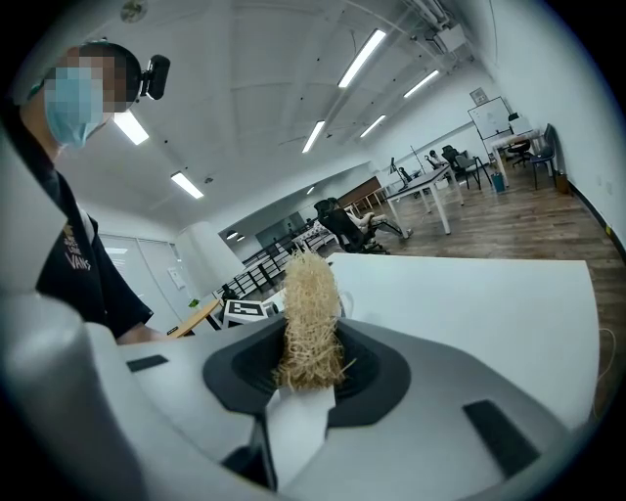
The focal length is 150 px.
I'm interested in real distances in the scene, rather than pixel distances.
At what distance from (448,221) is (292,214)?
15.455 feet

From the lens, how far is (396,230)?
2.19 metres

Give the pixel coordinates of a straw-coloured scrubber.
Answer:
[307, 318]

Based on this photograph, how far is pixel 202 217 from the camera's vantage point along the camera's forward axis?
12.858ft

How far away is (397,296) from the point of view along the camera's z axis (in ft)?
0.96

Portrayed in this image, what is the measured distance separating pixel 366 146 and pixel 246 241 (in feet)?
21.06

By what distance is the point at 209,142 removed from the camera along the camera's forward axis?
8.351 ft

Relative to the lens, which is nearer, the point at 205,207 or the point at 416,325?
the point at 416,325

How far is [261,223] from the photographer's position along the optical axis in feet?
17.14

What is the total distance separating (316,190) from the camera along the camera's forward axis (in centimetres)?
557.8

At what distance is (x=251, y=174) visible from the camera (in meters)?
4.32

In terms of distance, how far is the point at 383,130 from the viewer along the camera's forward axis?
458.8 cm

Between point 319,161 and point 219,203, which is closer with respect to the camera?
point 219,203

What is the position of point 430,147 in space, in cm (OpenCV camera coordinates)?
(406.3, -340.5, 365.4)

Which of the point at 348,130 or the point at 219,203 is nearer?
the point at 219,203

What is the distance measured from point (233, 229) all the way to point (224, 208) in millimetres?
1003

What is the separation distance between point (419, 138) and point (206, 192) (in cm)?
729.1

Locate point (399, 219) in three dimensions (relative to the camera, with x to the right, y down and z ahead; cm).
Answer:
(140.6, -43.5, 215.1)
